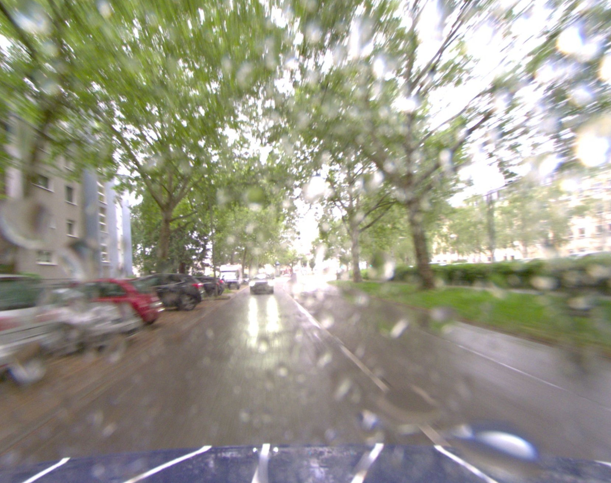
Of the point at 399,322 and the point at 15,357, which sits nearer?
the point at 15,357

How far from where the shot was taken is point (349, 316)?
12877 millimetres

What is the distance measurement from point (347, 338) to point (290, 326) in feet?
7.57

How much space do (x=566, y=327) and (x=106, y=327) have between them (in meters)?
9.64

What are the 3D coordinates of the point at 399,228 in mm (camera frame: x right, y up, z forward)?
(10463, 1326, 40268)

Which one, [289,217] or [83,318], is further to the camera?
[289,217]

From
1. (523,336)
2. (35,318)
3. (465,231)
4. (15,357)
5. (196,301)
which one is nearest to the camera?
(15,357)

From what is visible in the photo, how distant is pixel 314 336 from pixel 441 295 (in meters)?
11.7

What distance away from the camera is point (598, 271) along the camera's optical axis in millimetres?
15649

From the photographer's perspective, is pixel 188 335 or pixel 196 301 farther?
pixel 196 301

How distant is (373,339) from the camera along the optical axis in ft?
27.5

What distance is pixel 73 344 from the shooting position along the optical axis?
18.8 ft

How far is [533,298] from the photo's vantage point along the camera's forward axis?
14.4 m

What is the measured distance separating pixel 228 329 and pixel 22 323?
19.7ft

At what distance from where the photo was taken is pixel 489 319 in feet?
33.7

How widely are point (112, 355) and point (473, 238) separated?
5230 cm

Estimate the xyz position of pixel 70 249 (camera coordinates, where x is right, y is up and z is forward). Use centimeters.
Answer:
(-1895, -60, 2493)

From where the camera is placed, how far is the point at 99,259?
2780 centimetres

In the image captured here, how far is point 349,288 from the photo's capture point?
31.9m

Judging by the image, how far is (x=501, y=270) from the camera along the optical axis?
847 inches

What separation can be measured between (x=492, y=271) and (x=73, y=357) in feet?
74.9

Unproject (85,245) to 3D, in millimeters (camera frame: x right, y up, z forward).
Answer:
(-19274, -343, 27310)

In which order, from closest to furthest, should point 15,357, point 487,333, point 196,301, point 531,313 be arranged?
1. point 15,357
2. point 487,333
3. point 531,313
4. point 196,301
